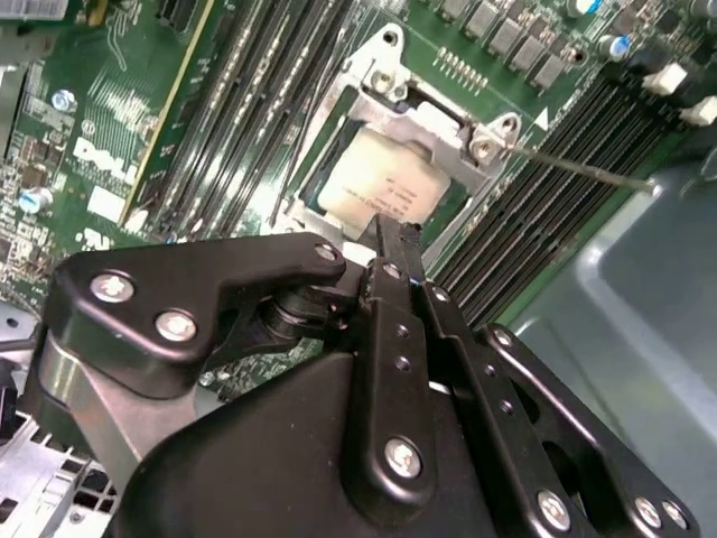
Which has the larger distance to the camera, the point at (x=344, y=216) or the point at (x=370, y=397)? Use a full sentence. In terms of distance to the camera, between the point at (x=344, y=216) and the point at (x=370, y=397) the larger belongs to the point at (x=344, y=216).
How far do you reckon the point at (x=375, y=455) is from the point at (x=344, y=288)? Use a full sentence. From the point at (x=375, y=455) to the point at (x=344, y=288) it is 57 millimetres.
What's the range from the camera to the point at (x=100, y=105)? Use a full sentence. The point at (x=100, y=105) is at a depth of 167 millimetres.
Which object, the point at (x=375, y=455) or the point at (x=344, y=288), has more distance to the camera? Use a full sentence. As for the point at (x=375, y=455) and the point at (x=344, y=288), the farther away is the point at (x=344, y=288).
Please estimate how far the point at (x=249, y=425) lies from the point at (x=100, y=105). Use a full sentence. The real-world distance between the point at (x=249, y=425) and the point at (x=100, y=105) is approximately 156 millimetres.
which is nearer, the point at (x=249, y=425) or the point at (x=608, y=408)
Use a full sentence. For the point at (x=249, y=425) versus the point at (x=608, y=408), closer to the camera is the point at (x=249, y=425).
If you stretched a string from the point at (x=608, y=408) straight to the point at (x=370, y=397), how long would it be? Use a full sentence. The distance separating the point at (x=608, y=408) and the point at (x=370, y=397) is roughly 118 millimetres.
